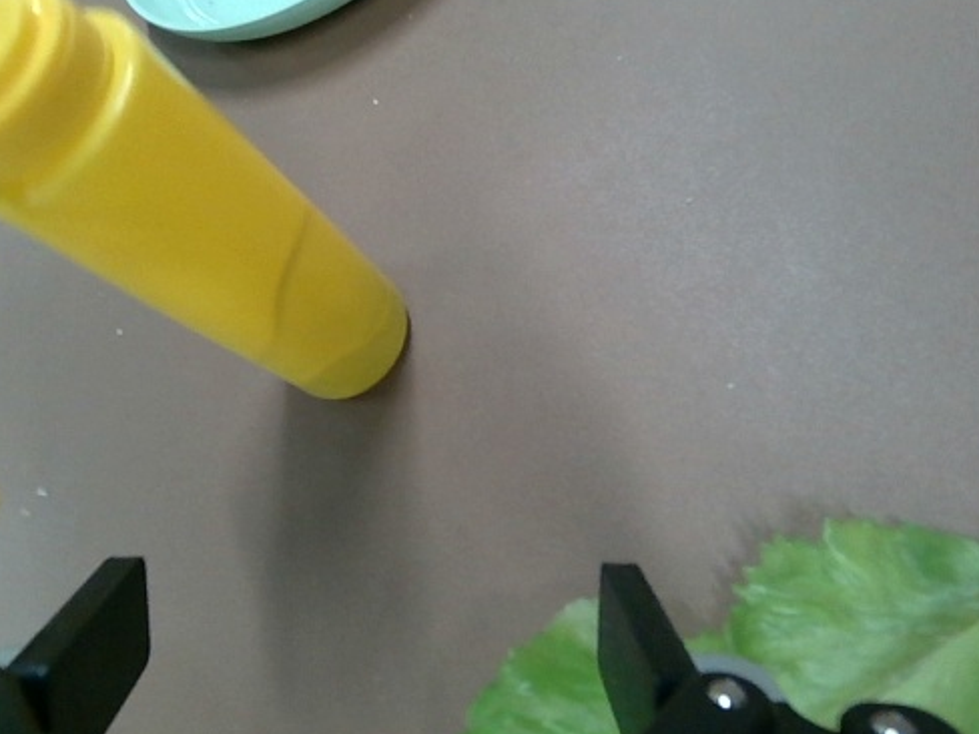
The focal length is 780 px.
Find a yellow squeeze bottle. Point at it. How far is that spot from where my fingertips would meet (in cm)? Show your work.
Where the fingertips would meet: pixel (380, 580), depth ≈ 16.4 cm
Yellow squeeze bottle: pixel (69, 129), depth ≈ 13.6 cm
Forward = object depth - fingertip depth = 13.6 - 16.4 = -2.8 cm
Right of the fingertips ≈ -5.3 cm
Down from the fingertips ≈ -8.9 cm
Straight-line distance = sqrt(forward^2 + right^2 + down^2) = sqrt((-2.8)^2 + (-5.3)^2 + (-8.9)^2) = 10.7 cm
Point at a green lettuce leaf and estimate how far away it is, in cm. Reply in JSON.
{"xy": [883, 614], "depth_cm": 16.9}
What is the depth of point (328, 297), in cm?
21.1
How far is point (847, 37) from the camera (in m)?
0.239
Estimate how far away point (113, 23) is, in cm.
14.7
